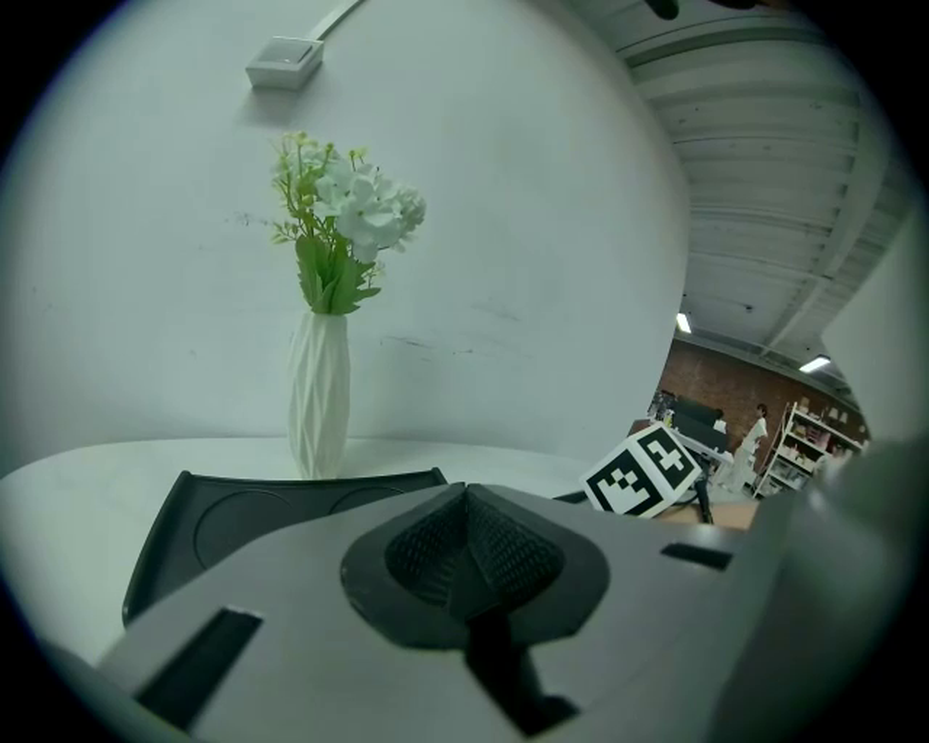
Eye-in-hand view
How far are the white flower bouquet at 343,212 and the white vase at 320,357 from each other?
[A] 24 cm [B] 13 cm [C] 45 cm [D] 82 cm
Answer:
B
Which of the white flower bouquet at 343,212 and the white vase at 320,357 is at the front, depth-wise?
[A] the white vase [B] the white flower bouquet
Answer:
B
